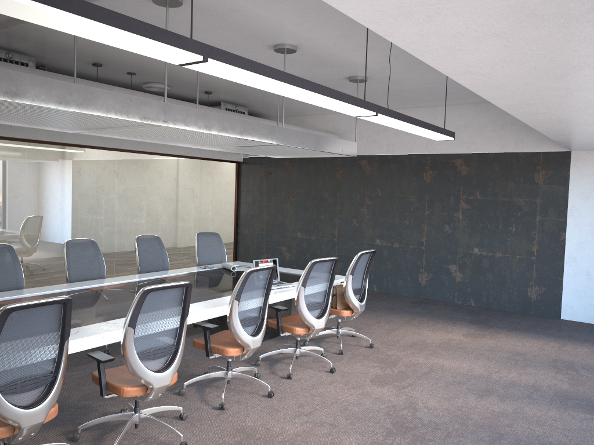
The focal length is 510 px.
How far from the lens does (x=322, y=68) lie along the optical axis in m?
6.44

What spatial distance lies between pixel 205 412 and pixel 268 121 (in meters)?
5.08

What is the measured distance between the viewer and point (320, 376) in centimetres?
499

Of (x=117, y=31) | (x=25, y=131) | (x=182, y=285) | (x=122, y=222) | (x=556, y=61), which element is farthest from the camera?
(x=122, y=222)

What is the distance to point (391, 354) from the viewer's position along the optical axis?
5761 millimetres

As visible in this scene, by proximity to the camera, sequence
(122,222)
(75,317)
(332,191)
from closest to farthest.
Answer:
(75,317) → (122,222) → (332,191)

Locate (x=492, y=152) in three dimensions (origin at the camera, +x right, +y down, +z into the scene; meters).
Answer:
(3.17, -1.14, 8.34)

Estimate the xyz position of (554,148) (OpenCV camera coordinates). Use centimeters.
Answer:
(391, -112, 781)

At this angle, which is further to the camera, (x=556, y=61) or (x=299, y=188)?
(x=299, y=188)

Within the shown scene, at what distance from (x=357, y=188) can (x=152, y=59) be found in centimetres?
473

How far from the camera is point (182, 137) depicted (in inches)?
212

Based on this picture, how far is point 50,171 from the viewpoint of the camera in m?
7.99

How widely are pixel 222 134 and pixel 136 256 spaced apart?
2417 mm

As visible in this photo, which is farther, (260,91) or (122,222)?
(122,222)

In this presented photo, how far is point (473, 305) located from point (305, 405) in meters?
5.15

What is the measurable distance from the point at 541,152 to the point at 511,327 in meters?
2.77

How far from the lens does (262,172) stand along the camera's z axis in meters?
11.1

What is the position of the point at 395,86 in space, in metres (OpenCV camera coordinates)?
(1.42, -1.95, 7.38)

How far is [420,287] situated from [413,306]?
850 millimetres

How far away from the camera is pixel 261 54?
19.3 feet

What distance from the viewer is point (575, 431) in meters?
3.98

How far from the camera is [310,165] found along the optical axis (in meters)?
10.4

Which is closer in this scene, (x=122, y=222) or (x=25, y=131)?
(x=25, y=131)
